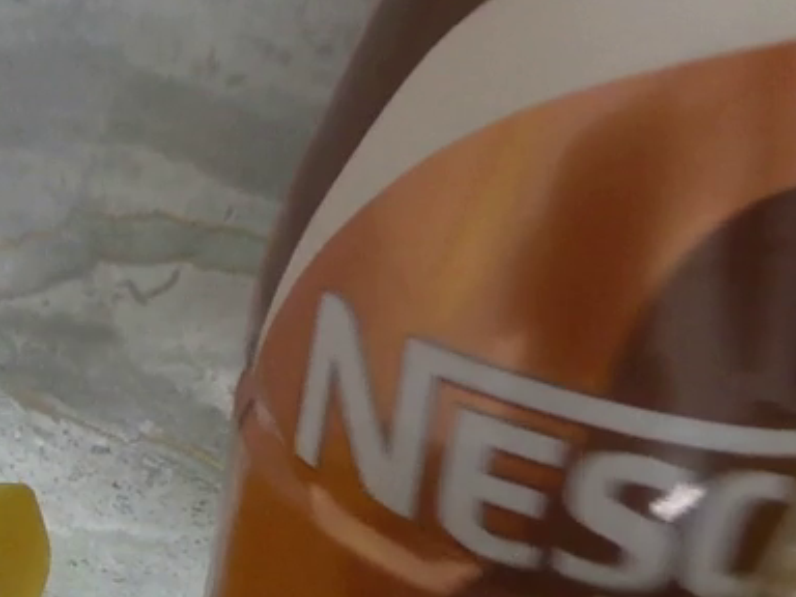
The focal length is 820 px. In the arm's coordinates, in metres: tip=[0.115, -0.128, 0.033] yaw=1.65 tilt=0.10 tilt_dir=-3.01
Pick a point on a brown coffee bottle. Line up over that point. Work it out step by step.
Brown coffee bottle: at (585, 305)
Where the gripper would land: (439, 416)
Gap right in the picture ≈ 0.009 m
Gap up in the picture ≈ 0.041 m
Picture right, in the arm's axes = (cos(yaw), sin(yaw)) = (cos(1.65), sin(1.65)) = (-0.079, 0.997)
Picture up, in the arm's axes = (-sin(yaw), cos(yaw)) = (-0.997, -0.079)
Move = gap right * picture right + gap up * picture up = 0.009 * (-0.079, 0.997) + 0.041 * (-0.997, -0.079) = (-0.042, 0.006) m
New position = tip + move = (0.115, -0.128) + (-0.042, 0.006) = (0.073, -0.122) m
Length of the move = sqrt((-0.042)^2 + 0.006^2) = 0.042 m
Lined up before the move (within 0.02 m)? 0.042 >= 0.02, so no
